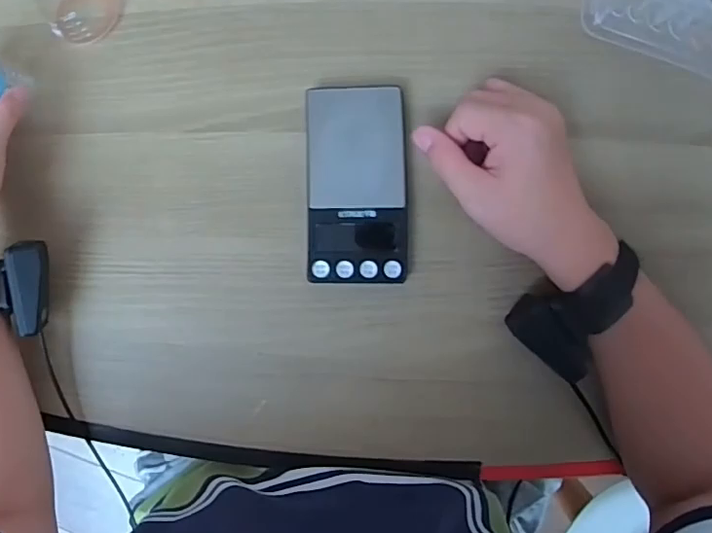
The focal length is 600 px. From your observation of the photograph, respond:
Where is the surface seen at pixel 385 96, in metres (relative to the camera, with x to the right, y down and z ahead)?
(0.025, -0.117, 0.414)

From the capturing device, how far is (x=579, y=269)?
37.9cm

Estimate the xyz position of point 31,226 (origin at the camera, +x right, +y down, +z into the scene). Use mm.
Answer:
(-264, -30, 438)

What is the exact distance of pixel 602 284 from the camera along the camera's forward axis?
0.375 meters

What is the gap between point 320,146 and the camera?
1.367ft

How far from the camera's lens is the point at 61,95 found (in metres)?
0.434

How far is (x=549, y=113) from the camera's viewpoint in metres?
0.378

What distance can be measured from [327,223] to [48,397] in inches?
10.07

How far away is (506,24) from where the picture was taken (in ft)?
1.396

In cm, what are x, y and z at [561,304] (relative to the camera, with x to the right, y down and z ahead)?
(14.3, 2.8, 39.4)

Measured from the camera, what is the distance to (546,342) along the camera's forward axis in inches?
16.08

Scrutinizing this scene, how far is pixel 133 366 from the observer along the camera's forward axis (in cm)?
43.3

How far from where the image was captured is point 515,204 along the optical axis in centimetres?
37.5
